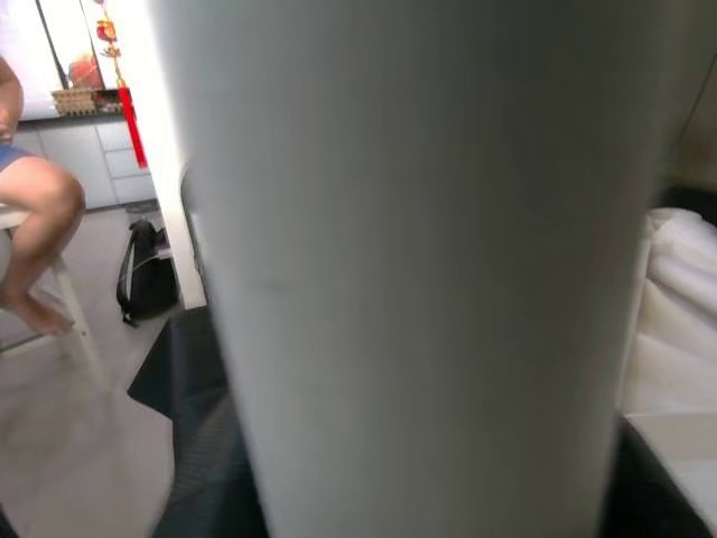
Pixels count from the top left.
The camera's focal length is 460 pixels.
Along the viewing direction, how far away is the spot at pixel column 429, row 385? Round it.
6 centimeters

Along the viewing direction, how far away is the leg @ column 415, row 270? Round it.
5 centimeters

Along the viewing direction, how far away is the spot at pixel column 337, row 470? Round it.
6 centimeters

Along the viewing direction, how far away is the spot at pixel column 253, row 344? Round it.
6 centimeters

